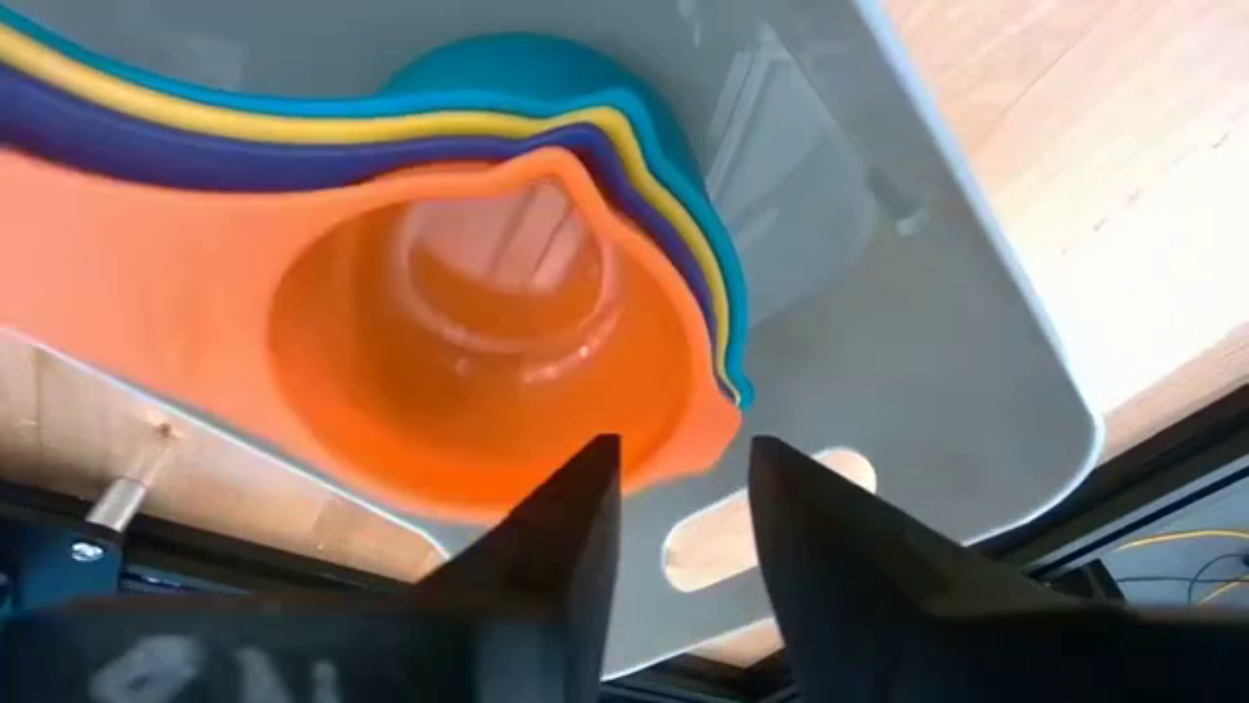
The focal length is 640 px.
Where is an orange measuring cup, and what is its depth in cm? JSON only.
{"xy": [432, 321], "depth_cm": 13.1}
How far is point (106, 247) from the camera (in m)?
0.088
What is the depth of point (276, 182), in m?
0.085
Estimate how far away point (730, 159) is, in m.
0.150
